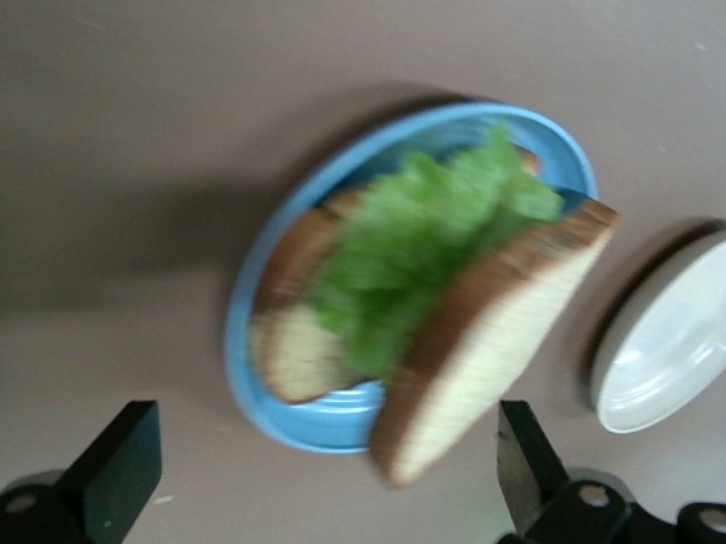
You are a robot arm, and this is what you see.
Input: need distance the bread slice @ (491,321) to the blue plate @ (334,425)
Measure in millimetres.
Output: ~152 mm
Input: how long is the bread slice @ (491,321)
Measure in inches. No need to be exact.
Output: Somewhere around 4 in.
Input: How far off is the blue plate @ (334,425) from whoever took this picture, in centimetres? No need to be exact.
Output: Its depth is about 30 cm.
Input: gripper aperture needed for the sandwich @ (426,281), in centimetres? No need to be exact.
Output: Around 9 cm, I'd say.
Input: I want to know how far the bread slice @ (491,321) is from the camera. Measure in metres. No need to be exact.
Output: About 0.18 m.
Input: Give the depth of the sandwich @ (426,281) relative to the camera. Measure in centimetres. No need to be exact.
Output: It's 20 cm away.
